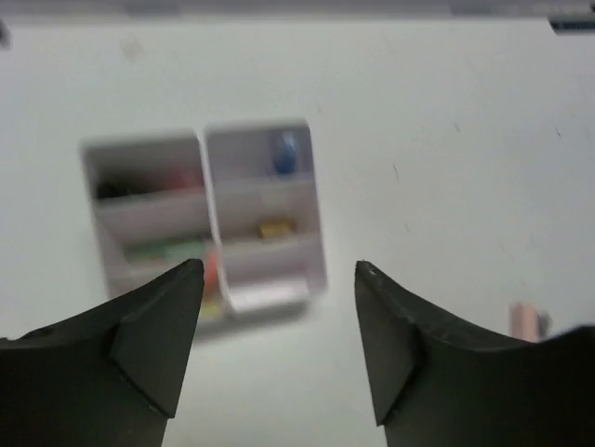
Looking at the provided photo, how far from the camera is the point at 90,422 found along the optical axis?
7.0 centimetres

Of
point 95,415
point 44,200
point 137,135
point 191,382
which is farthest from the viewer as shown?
point 137,135

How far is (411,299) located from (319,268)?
0.253 m

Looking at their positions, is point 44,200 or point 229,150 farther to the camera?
point 44,200

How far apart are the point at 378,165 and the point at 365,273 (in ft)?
1.250

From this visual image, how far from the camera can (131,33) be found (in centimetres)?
50.6

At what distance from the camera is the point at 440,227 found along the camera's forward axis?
463 millimetres

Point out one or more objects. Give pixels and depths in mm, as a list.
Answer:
- blue-capped tube (285, 152): 315 mm

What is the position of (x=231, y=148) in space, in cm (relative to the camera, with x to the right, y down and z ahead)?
(-5.4, -7.1, 33.3)

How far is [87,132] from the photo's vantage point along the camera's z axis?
0.440 metres

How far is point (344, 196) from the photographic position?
1.509 feet

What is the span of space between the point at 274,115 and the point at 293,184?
7.79 inches

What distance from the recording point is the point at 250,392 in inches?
14.29

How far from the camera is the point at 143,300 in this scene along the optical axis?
9.8 cm

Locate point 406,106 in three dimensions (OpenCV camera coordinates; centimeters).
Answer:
(16.9, -17.4, 52.8)

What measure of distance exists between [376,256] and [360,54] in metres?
0.319

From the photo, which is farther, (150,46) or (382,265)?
(150,46)

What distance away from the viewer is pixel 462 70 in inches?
22.53
